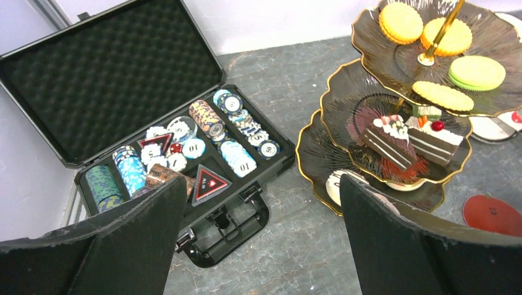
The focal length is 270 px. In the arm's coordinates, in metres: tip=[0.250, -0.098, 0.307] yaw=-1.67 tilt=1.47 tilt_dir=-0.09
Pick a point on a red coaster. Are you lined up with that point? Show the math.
Red coaster: at (490, 215)
Where the gripper would land, going straight down: (279, 269)
Gap right in the picture ≈ 0.331 m
Gap up in the picture ≈ 0.070 m
Picture right, in the arm's axes = (cos(yaw), sin(yaw)) = (cos(-1.67), sin(-1.67)) = (-0.099, -0.995)
Picture up, in the arm's axes = (-sin(yaw), cos(yaw)) = (0.995, -0.099)
Move = gap right × picture right + gap up × picture up = 0.331 × (-0.099, -0.995) + 0.070 × (0.995, -0.099) = (0.037, -0.336) m
New position = tip + move = (0.250, -0.098) + (0.037, -0.336) = (0.287, -0.434) m
Length of the move = √(0.037² + (-0.336)²) = 0.338 m
Lined up (within 0.02 m)? 0.338 ≥ 0.02, so no
